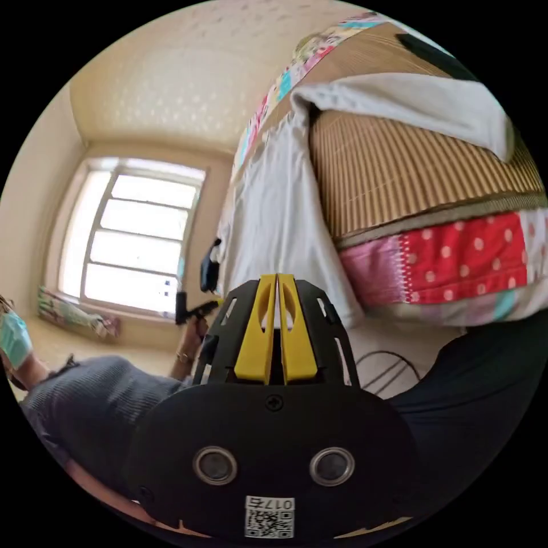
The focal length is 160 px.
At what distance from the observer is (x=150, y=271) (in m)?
1.52

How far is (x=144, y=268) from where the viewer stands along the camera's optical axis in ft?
4.93

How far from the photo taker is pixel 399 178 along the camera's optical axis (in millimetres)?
97

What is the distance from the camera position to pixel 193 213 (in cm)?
159.4

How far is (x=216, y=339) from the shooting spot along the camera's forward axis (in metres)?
0.07

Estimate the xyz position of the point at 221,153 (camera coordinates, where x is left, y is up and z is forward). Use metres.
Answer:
(0.688, 1.627, 1.610)

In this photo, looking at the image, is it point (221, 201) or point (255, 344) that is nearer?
point (255, 344)

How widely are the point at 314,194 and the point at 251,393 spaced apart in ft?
0.70

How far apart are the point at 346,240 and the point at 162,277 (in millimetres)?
1969

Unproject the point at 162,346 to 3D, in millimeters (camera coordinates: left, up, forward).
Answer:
(1275, -736, 1461)

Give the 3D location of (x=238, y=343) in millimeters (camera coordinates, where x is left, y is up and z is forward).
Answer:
(17, -29, 70)

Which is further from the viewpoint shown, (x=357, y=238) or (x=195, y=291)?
(x=195, y=291)

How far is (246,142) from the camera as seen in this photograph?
0.97 metres

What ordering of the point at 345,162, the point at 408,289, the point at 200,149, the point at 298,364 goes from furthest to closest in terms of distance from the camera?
the point at 200,149 → the point at 345,162 → the point at 408,289 → the point at 298,364

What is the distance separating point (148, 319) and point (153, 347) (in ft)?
1.06

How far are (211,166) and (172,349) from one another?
2219 mm

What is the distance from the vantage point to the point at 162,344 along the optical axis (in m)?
1.46

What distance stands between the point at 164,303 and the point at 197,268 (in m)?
0.57

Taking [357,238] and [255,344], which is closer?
[255,344]

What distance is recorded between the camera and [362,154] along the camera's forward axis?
132 mm

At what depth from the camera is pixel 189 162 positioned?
1.51 meters

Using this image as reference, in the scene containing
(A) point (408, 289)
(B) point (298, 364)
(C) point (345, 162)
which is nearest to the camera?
(B) point (298, 364)

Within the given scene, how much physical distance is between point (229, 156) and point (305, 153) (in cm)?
208.7
